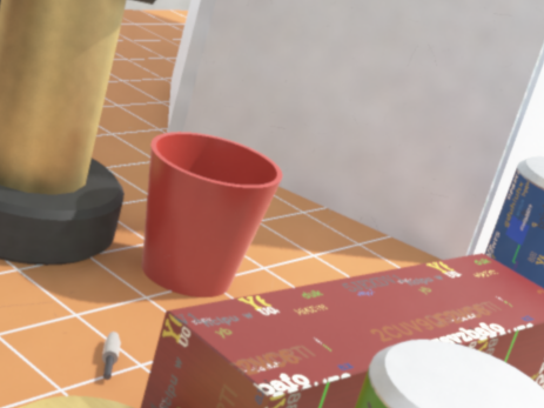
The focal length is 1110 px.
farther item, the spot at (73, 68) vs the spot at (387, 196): spot at (387, 196)
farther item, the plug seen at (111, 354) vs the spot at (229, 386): plug seen at (111, 354)
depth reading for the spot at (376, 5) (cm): 78.3
